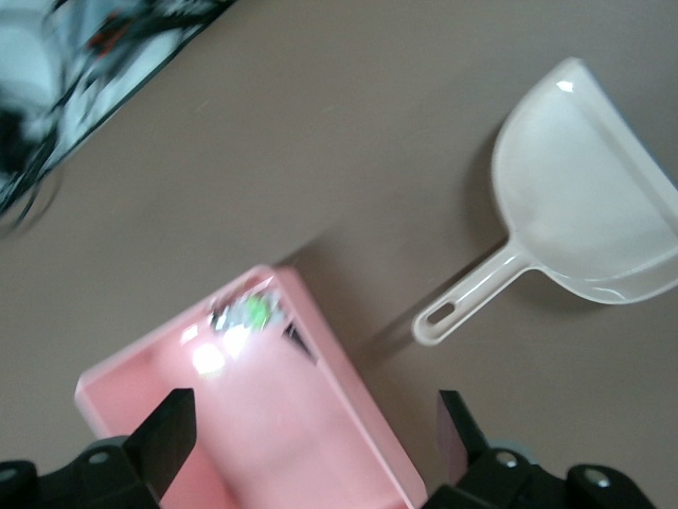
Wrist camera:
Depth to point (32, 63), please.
0.484 m
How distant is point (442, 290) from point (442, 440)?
0.312 m
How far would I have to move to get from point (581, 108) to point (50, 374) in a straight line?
0.690 m
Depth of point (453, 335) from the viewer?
0.448 m
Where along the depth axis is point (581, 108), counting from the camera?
0.407 m
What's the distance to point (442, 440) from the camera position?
0.144 m
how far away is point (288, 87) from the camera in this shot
0.450 m
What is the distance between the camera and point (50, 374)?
0.519 m
